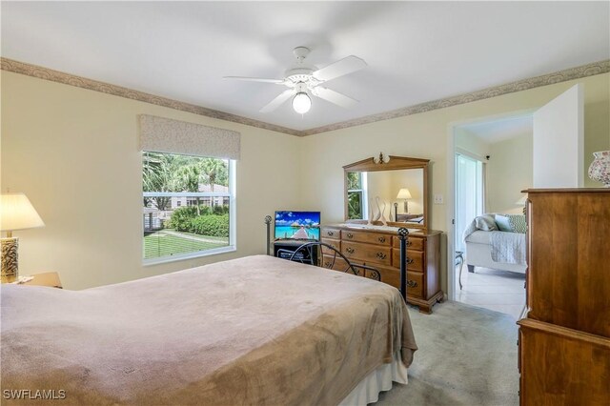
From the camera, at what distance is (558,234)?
124cm

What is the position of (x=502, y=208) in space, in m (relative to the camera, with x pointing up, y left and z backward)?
(-0.13, -4.72, -6.45)

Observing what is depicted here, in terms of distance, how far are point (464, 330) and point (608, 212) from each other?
2.01 metres

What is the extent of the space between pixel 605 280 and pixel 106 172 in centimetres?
383

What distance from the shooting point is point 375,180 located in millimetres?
3980

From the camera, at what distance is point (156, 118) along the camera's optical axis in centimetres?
314

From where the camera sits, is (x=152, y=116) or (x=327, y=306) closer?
(x=327, y=306)

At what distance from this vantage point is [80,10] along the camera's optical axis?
1712mm

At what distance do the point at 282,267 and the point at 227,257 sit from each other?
1837mm

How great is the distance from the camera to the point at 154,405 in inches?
32.7

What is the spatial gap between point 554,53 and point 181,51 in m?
3.07

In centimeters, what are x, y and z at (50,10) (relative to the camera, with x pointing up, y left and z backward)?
(122, 162, -171)

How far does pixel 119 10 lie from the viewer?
170 centimetres

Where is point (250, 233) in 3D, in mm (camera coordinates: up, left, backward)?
(-478, 846, -4168)

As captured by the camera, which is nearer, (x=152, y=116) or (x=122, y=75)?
(x=122, y=75)

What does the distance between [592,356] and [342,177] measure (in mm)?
3462

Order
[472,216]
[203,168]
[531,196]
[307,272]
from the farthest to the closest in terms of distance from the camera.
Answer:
[472,216] > [203,168] > [307,272] > [531,196]

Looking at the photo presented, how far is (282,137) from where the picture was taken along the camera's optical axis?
15.2ft

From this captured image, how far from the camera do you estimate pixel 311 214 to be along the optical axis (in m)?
4.40

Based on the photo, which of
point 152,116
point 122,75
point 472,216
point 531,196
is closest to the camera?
point 531,196

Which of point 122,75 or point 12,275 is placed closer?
point 12,275

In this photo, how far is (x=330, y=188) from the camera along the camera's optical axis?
4.59m

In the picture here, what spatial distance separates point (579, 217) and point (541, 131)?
1853 millimetres
